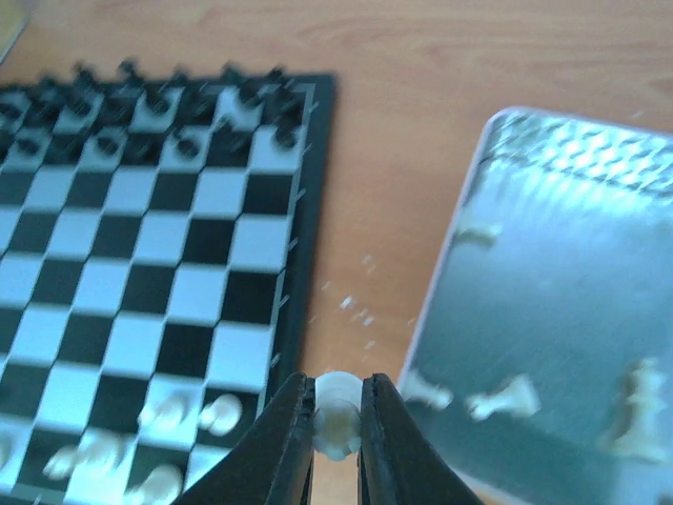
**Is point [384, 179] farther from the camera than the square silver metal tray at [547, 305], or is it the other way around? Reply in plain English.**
Measured from the camera, the farther of point [384, 179] and the square silver metal tray at [547, 305] is point [384, 179].

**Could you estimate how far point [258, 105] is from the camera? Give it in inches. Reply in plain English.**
Point [258, 105] appears at a camera distance of 10.8 in.

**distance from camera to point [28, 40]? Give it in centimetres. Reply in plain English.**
The z-distance from the camera to point [28, 40] is 36.3 cm.

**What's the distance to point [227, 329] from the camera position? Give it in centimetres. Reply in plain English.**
Point [227, 329] has a depth from the camera of 22.4 cm.

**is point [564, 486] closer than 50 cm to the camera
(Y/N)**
Y

